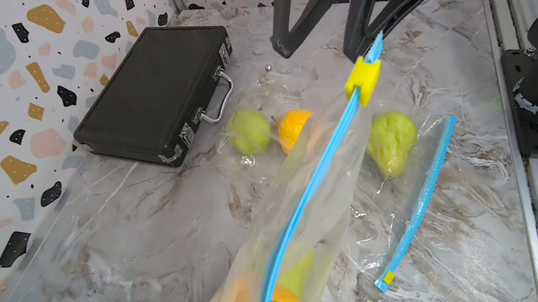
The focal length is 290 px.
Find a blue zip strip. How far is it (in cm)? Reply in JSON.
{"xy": [426, 194], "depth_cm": 39.6}
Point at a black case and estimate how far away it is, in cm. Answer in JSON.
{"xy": [141, 121], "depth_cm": 49.6}
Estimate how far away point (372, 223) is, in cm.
39.9
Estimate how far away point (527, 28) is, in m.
0.517
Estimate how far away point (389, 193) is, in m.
0.415
